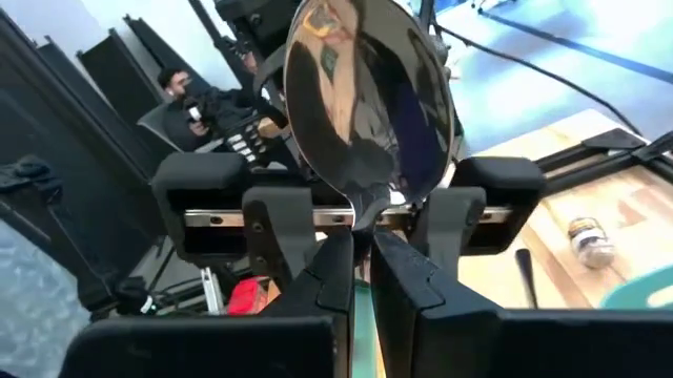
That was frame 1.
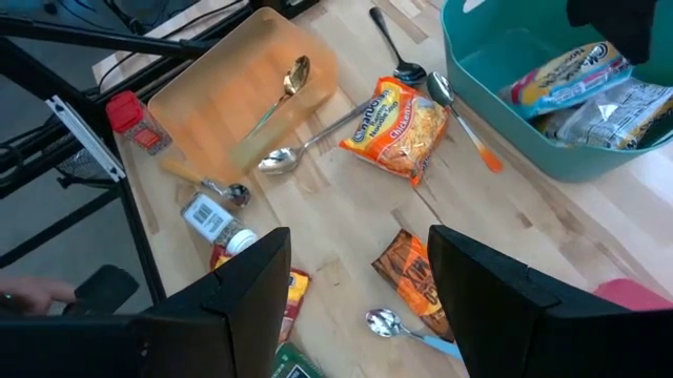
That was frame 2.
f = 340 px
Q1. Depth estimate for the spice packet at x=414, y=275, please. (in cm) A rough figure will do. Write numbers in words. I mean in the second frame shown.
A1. forty centimetres

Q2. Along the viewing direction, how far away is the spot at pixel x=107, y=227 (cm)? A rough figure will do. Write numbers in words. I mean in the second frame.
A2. one hundred fifty-seven centimetres

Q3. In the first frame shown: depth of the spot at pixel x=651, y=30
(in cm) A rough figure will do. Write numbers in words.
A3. two hundred thirty-nine centimetres

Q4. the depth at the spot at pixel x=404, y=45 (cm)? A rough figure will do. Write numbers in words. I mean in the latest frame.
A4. fifty-five centimetres

